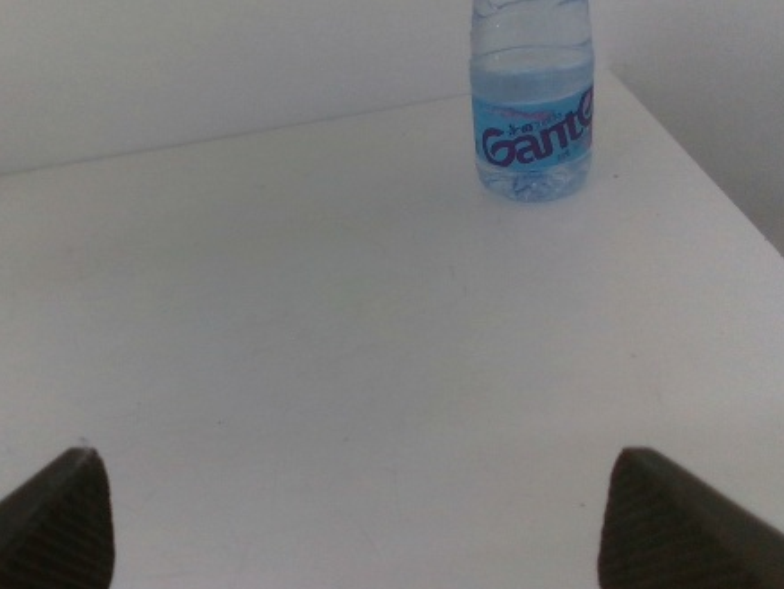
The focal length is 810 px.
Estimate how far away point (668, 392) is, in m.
0.325
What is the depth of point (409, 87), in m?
0.615
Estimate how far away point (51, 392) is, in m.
0.395
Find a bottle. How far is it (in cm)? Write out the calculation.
Position in the image: (531, 31)
Edge pixels: (470, 85), (591, 85)
Size in the image = 591 − 470 = 121 px
Physical size ≈ 6.3 cm
Depth = focal length × physical size / size in the image = 810 × 6.3 / 121 = 42.2 cm
